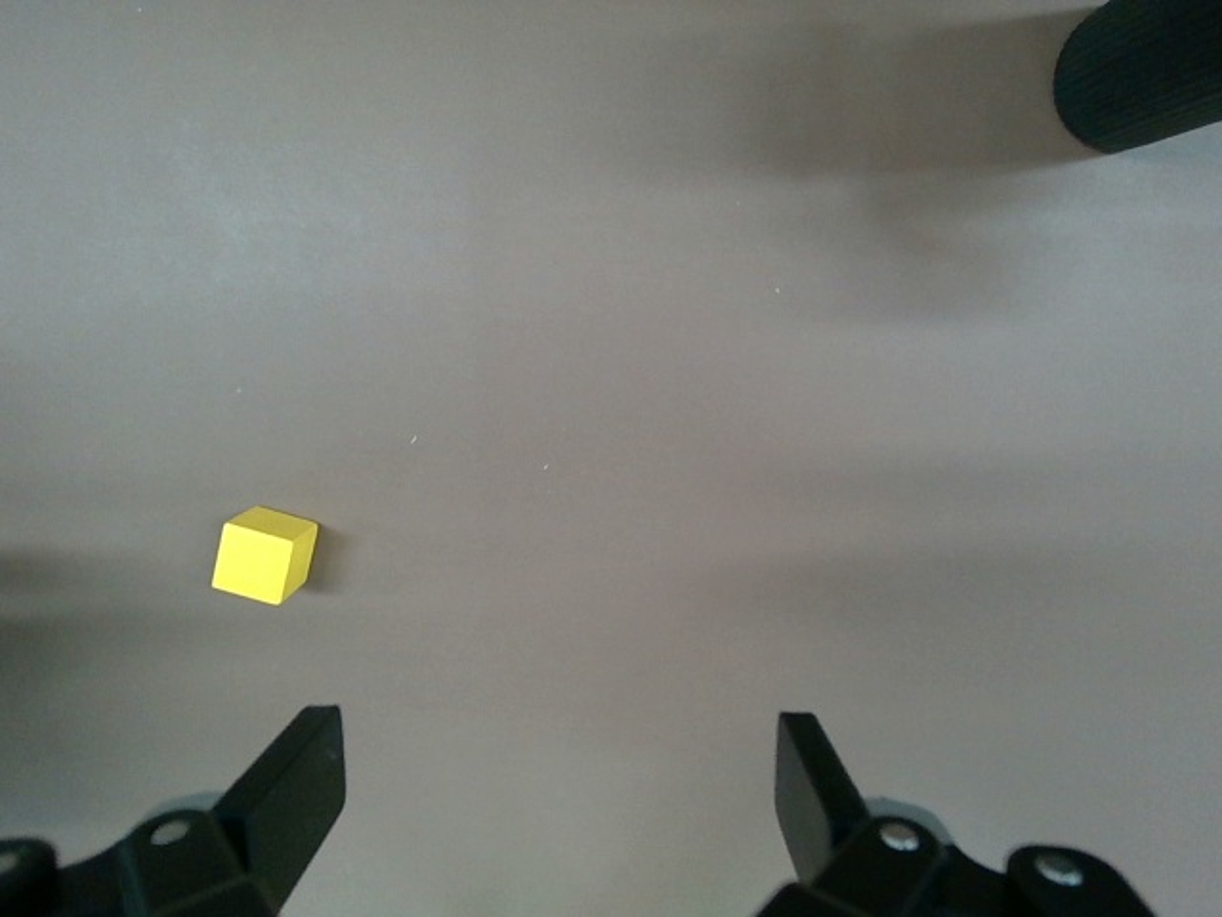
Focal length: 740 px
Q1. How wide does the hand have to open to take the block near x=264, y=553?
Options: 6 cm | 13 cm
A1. 6 cm

